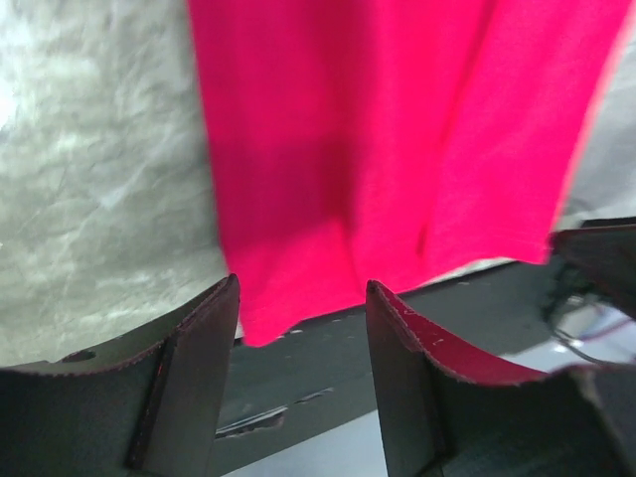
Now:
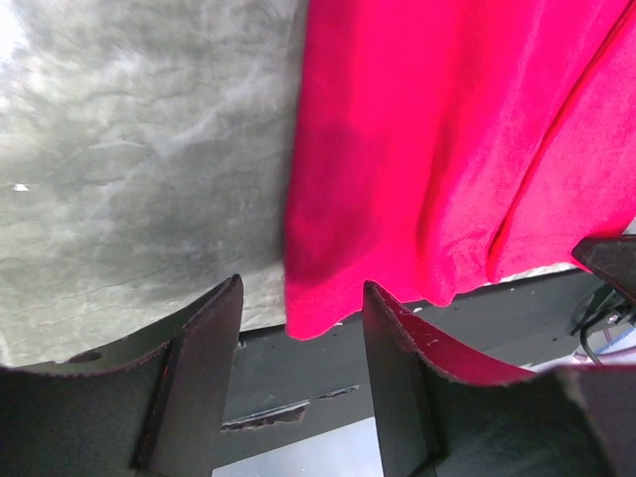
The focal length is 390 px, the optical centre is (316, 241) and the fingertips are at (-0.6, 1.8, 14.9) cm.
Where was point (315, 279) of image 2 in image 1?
[257, 292]
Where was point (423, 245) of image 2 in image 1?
[353, 250]
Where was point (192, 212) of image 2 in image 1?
[140, 248]
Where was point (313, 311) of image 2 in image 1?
[262, 320]
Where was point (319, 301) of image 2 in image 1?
[266, 310]
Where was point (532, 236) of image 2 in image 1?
[455, 233]
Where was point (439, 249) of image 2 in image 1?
[368, 252]
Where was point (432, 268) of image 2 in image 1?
[366, 271]
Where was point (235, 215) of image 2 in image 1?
[177, 246]
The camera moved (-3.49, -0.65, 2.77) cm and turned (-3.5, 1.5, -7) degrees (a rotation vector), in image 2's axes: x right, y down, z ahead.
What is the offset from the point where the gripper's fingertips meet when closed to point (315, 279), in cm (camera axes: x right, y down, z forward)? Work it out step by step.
Match in image 1: (257, 292)
Lens distortion: small
Without the rotation = (257, 292) rotated by (3.5, -1.5, 7) degrees = (243, 260)
Parallax in x = 243 - 315 = -72 px
Pixels from centre = 243 - 316 = -73 px
Depth = (focal length * move right - pixels from centre * move ahead) / parallax = (390 * (-3.49) - (-73) * 2.77) / (-72) = (-1361.1 - (-202.21)) / (-72) = -1158.89 / (-72) = 16.1 cm
Right of the camera = (x - centre x) * depth / focal length = (315 - 316) * 16.1 / 390 = 0.0 cm
Down from the camera = (y - centre y) * depth / focal length = (279 - 241) * 16.1 / 390 = 1.6 cm
Offset = (right, down, depth) - fingertips = (0.0, 1.6, 16.1) - (-0.6, 1.8, 14.9) = (0.6, -0.2, 1.2) cm
Between the fingers? maybe
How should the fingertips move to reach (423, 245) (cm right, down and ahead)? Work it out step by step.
Match in image 1: (353, 250)
Lens distortion: small
Without the rotation = (353, 250) rotated by (3.5, -1.5, 7) degrees = (343, 230)
Parallax in x = 343 - 423 = -80 px
Pixels from centre = 343 - 316 = 27 px
Depth = (focal length * move right - pixels from centre * move ahead) / parallax = (390 * (-3.49) - 27 * 2.77) / (-80) = (-1361.1 - 74.79) / (-80) = -1435.89 / (-80) = 17.9 cm
Right of the camera = (x - centre x) * depth / focal length = (423 - 316) * 17.9 / 390 = 4.9 cm
Down from the camera = (y - centre y) * depth / focal length = (245 - 241) * 17.9 / 390 = 0.2 cm
Offset = (right, down, depth) - fingertips = (4.9, 0.2, 17.9) - (-0.6, 1.8, 14.9) = (5.5, -1.6, 3.0) cm
Between the fingers? no
